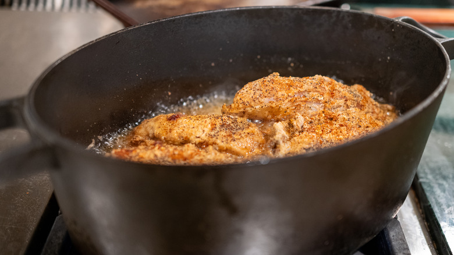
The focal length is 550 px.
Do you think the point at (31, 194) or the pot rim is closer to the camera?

pot rim

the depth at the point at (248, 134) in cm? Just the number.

47.1

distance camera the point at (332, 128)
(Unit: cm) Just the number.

47.5

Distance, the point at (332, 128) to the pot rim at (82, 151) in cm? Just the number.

22.2

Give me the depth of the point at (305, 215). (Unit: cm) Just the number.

37.8

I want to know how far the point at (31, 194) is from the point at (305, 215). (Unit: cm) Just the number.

26.3

